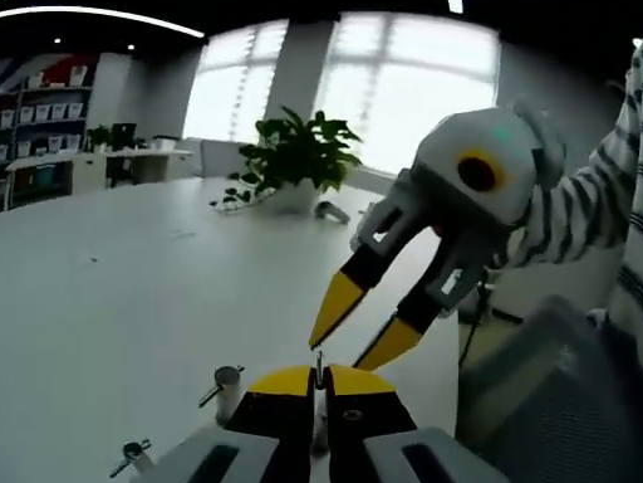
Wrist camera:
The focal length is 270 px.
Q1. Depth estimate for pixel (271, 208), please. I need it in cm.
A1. 89.2

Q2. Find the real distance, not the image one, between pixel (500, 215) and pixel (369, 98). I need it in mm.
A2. 2629

